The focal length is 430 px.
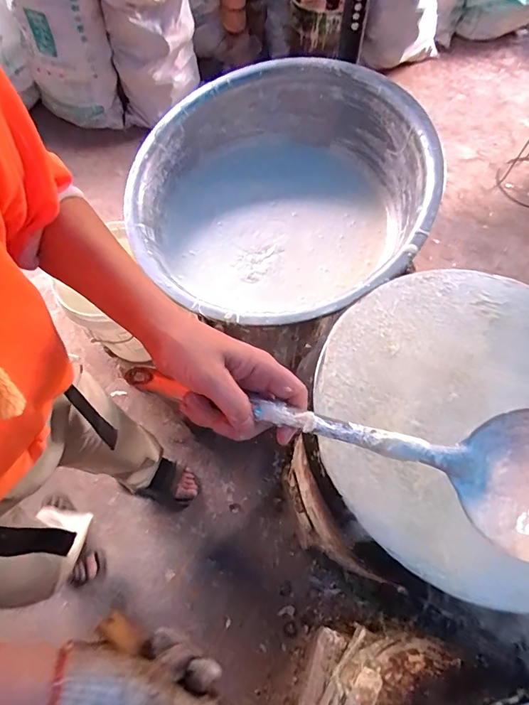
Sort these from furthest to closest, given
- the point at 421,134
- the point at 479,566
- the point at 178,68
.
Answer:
1. the point at 178,68
2. the point at 421,134
3. the point at 479,566

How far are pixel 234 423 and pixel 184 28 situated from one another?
1798 mm

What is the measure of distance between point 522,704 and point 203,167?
0.984m

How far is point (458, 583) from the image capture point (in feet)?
1.304

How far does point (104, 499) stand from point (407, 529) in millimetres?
1026

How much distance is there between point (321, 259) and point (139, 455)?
519 millimetres

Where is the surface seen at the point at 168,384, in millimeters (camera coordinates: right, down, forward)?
(-78, 26, 347)

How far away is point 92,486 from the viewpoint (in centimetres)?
122.2

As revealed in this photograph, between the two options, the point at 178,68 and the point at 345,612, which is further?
the point at 178,68

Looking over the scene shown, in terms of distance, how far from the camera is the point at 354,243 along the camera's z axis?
2.782ft

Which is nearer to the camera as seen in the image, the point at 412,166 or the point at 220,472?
the point at 412,166

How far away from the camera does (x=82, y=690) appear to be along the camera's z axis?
0.310 meters

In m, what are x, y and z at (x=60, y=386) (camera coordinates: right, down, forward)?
(-0.183, 0.031, 0.385)

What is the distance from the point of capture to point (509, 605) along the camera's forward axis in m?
0.387

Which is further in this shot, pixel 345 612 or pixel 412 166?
pixel 345 612

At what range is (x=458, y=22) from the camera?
2.028 metres

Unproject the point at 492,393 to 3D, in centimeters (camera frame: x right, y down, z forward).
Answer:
(24.7, 4.4, 46.4)

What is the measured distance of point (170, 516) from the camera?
1.213 metres

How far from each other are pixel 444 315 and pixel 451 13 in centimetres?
225.2

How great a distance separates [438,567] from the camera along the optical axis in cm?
40.2

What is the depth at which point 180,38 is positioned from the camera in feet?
5.192

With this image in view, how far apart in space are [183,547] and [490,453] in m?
1.064

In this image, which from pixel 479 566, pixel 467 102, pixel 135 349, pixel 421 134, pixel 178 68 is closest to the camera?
pixel 479 566
